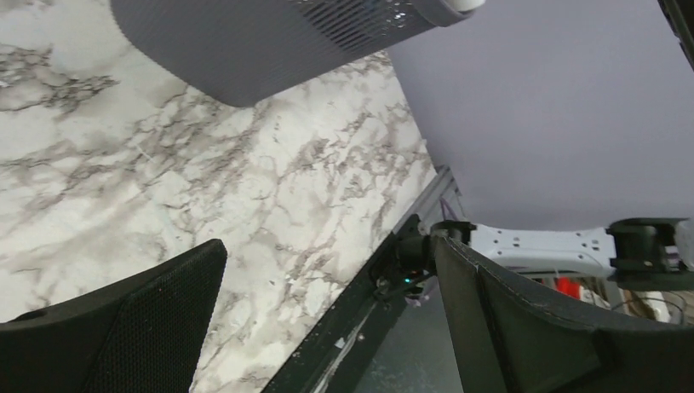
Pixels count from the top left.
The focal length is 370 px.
the point at <304, 266> camera depth (inches) = 20.6
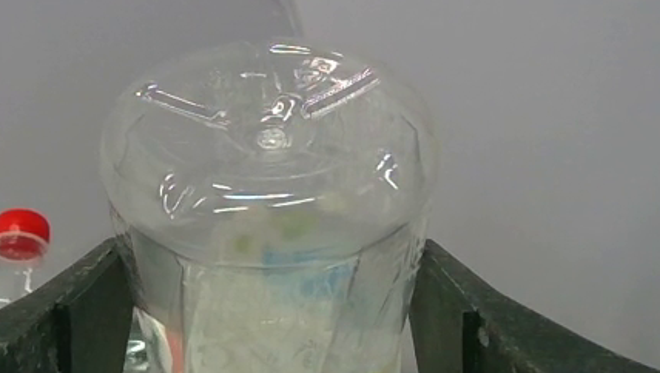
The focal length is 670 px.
the point at <540, 276> camera depth (inches) = 16.0
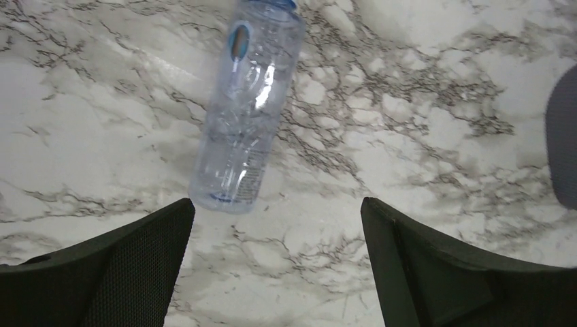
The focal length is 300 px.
the point at <26, 28> camera depth (inches) = 8.1
